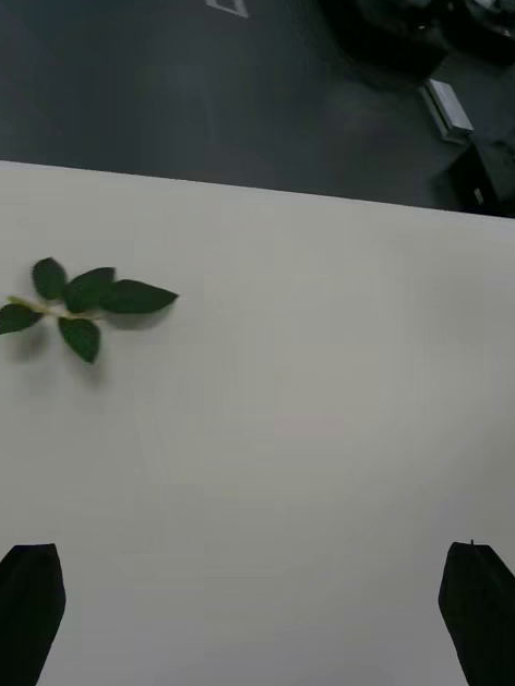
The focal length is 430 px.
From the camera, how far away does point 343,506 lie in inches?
15.77

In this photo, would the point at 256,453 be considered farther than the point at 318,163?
No

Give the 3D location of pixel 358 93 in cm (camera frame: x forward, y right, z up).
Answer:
(226.9, 53.7, 133.3)

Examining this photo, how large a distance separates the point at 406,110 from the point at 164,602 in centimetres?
276.0

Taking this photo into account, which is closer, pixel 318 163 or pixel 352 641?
pixel 352 641

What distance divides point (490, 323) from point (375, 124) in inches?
77.28

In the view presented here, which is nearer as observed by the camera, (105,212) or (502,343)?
(105,212)

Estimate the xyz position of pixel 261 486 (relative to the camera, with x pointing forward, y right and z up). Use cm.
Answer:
(37.4, 0.3, -12.6)

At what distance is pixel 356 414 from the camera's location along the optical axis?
0.450m

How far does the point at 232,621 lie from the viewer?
1.054 feet

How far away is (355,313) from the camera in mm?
510

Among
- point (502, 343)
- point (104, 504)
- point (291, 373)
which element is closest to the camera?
point (104, 504)

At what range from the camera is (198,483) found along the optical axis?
1.153 feet

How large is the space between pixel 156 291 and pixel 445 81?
3179 mm

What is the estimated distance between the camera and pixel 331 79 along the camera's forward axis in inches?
86.79

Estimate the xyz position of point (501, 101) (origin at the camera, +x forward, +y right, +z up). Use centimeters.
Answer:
(305.9, 174.9, 173.4)

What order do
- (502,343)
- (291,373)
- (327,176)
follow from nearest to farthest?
(291,373)
(502,343)
(327,176)

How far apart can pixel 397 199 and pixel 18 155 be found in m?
1.590

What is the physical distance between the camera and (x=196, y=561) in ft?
1.075

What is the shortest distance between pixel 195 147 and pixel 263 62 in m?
0.763

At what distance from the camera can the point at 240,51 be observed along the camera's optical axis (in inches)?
76.40

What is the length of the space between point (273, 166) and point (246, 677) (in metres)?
1.717

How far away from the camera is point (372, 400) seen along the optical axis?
46.7cm
